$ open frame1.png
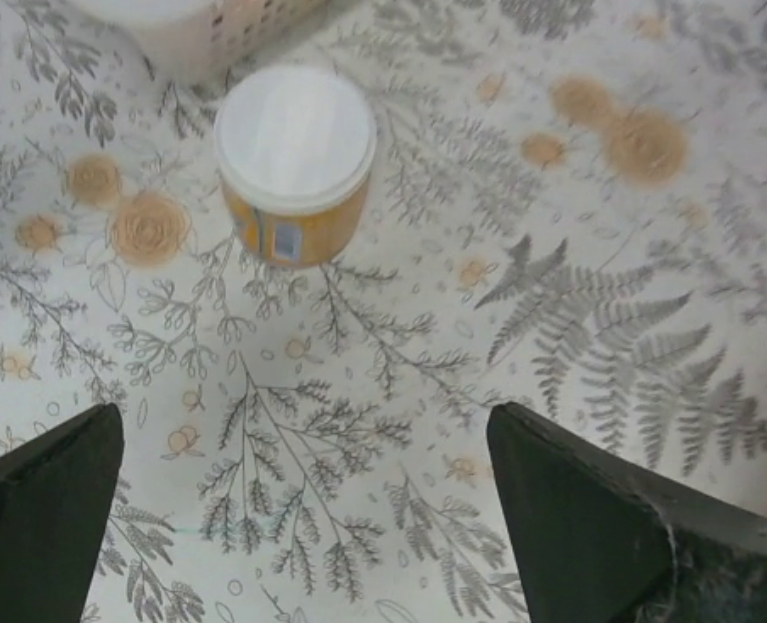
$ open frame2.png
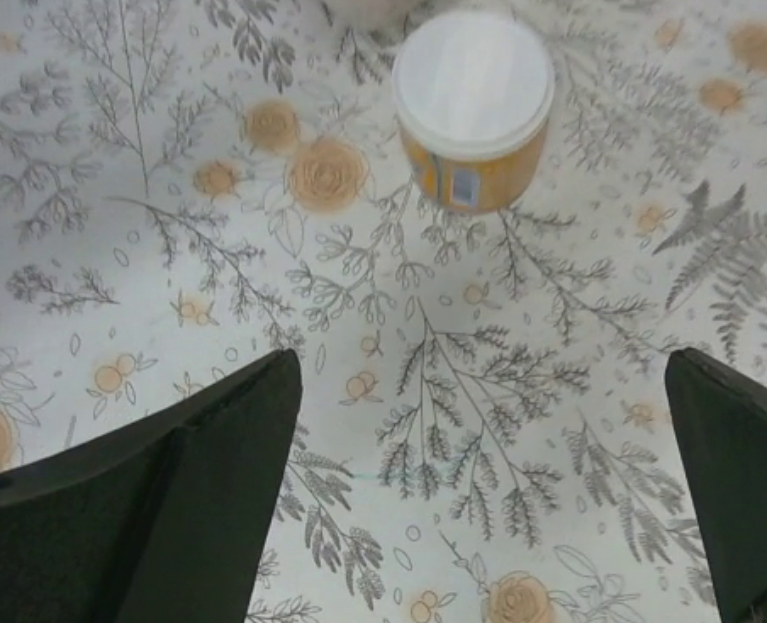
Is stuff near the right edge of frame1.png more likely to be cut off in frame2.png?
Yes.

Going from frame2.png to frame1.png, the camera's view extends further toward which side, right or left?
Right.

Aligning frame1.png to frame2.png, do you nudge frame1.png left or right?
Right.

